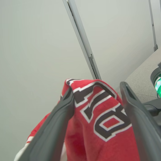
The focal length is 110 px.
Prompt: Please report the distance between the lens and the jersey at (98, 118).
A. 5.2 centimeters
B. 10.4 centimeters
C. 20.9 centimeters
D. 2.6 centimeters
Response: B

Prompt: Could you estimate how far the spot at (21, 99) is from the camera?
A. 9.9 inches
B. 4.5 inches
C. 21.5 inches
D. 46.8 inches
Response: C

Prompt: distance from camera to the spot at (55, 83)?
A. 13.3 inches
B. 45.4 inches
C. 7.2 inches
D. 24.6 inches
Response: D

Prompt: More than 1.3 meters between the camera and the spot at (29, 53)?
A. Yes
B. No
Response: B

